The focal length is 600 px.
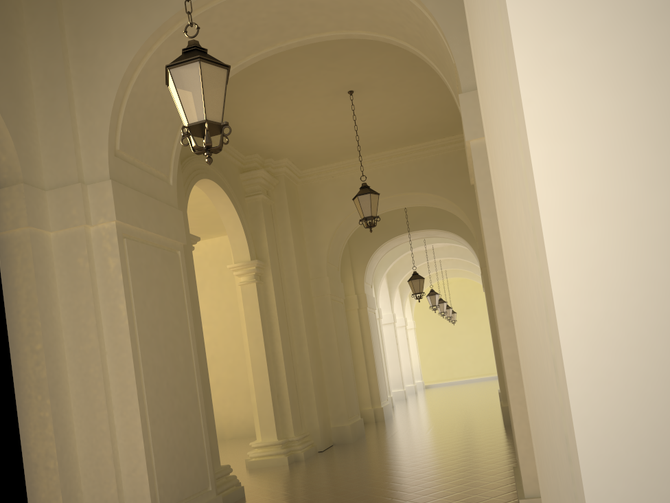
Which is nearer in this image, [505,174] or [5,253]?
[505,174]

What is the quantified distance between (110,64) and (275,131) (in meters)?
5.97

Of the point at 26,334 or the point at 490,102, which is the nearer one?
the point at 490,102

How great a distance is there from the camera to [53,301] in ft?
20.2

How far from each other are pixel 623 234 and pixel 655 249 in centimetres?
5

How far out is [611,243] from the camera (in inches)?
33.9

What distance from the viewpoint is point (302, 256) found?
14315mm

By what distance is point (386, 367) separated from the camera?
23.5 m

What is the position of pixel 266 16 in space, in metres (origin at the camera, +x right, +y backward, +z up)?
(-0.74, -6.97, 2.50)

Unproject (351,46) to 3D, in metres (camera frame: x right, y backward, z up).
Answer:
(0.25, -9.76, 3.08)

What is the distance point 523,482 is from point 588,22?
15.7 ft

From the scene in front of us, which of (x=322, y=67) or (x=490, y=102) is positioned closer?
(x=490, y=102)

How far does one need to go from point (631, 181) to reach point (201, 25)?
6.60 metres

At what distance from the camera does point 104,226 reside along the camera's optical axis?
20.8 ft

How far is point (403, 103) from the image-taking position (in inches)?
473

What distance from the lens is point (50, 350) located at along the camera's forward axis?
593 centimetres

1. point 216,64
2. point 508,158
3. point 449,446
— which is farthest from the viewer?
point 449,446

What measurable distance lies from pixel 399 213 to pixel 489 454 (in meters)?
10.4

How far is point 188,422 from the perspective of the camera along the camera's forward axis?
6.80 meters

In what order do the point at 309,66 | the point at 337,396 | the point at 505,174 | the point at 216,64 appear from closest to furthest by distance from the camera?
the point at 505,174 → the point at 216,64 → the point at 309,66 → the point at 337,396

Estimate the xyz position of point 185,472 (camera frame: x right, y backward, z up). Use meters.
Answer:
(-1.69, -6.48, -2.46)

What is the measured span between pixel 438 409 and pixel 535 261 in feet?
63.4

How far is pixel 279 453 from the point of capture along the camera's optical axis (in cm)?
1175
